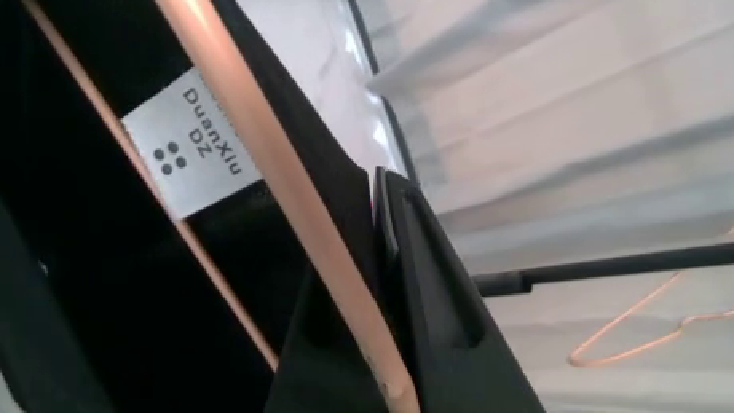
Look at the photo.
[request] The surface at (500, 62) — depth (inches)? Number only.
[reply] 55.1
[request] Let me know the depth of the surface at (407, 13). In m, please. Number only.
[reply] 1.549
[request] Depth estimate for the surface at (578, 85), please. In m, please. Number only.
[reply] 1.269
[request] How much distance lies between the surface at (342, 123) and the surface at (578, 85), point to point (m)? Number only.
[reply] 0.631
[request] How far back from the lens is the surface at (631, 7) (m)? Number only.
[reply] 1.136
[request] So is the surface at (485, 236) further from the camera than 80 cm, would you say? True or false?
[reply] true
